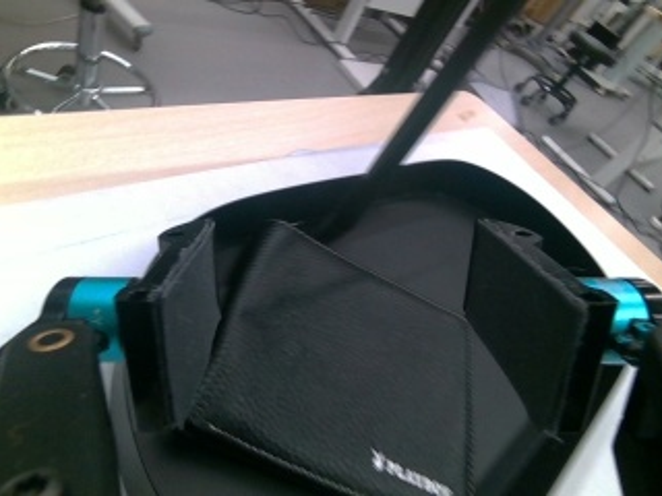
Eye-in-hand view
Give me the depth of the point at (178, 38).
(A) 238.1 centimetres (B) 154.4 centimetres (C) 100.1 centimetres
B

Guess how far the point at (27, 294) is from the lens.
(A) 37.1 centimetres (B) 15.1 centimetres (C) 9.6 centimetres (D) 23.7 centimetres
B

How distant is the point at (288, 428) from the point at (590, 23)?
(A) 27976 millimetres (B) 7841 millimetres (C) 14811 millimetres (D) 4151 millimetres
D

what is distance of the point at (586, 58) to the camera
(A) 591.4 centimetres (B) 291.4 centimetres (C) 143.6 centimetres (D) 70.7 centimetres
B

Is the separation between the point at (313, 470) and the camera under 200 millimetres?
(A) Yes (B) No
A

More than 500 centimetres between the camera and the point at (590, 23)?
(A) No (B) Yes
A

